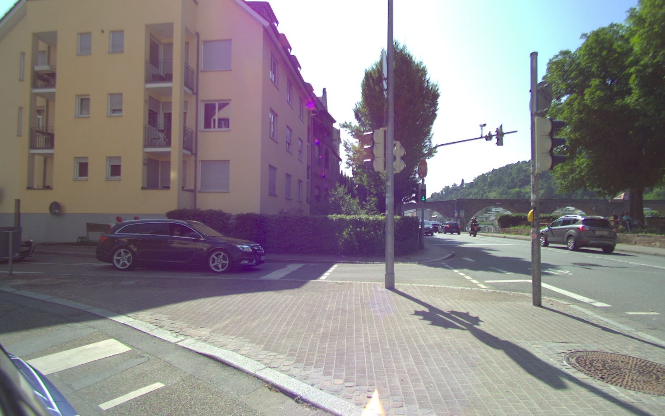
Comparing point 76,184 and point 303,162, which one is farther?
point 303,162

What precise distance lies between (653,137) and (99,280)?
118 ft

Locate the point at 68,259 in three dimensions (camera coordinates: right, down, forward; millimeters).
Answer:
(-9473, 1802, 12678)

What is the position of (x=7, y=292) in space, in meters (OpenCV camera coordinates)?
(-6.02, 1.53, 6.54)

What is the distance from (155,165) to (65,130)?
4.16 metres

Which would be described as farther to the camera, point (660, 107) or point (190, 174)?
point (660, 107)

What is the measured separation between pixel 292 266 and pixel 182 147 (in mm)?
7968

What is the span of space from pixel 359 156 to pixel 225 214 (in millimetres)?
12161

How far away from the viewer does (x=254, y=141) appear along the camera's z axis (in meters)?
16.3

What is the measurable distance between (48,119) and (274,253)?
45.2 feet

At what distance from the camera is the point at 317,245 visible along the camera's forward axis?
14.4 m

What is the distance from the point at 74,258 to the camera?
13.1 m

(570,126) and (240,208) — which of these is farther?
(570,126)

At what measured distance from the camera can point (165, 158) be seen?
16.9m

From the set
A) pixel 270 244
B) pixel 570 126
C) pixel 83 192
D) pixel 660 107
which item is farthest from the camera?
pixel 570 126

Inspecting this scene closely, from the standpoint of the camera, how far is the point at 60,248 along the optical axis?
1518 cm

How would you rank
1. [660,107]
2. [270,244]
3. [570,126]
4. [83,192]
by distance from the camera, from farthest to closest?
[570,126] → [660,107] → [83,192] → [270,244]

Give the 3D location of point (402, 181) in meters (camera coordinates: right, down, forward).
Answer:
(3.62, -1.31, 18.62)

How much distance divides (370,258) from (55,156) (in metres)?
14.9

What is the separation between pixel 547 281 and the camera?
339 inches

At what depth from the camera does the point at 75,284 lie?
283 inches

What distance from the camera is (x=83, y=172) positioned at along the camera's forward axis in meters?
17.5

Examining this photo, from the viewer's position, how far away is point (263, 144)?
16.7m
